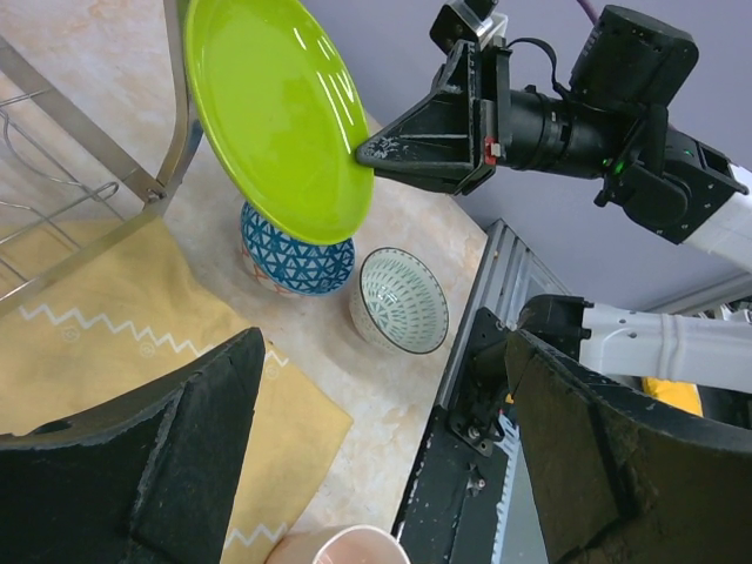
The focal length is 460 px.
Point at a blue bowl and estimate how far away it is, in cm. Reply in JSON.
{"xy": [307, 269], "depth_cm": 45.8}
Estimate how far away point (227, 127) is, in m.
0.22
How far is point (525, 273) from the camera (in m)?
0.76
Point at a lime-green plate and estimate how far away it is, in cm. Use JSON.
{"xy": [277, 102], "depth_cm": 26.8}
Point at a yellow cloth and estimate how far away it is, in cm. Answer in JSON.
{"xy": [129, 317], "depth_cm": 32.8}
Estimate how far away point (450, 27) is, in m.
0.37
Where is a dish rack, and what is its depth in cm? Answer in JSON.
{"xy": [66, 196], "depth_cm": 35.9}
